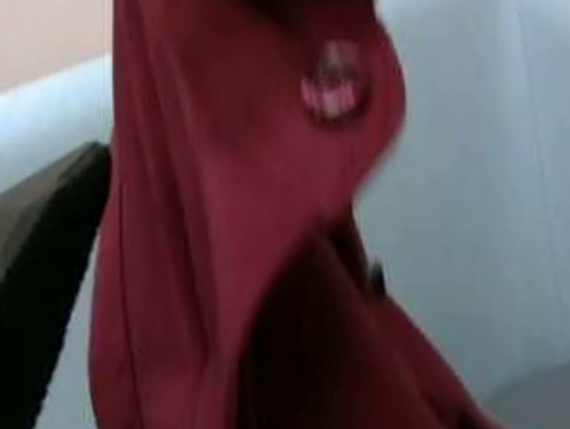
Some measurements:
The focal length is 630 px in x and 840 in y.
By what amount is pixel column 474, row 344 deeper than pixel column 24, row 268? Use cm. 59.1
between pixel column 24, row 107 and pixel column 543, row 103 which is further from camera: pixel column 543, row 103
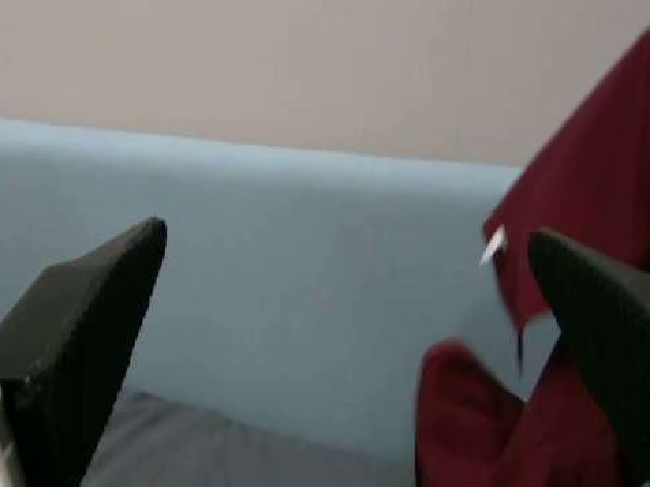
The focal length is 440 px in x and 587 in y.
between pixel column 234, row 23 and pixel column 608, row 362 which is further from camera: pixel column 234, row 23
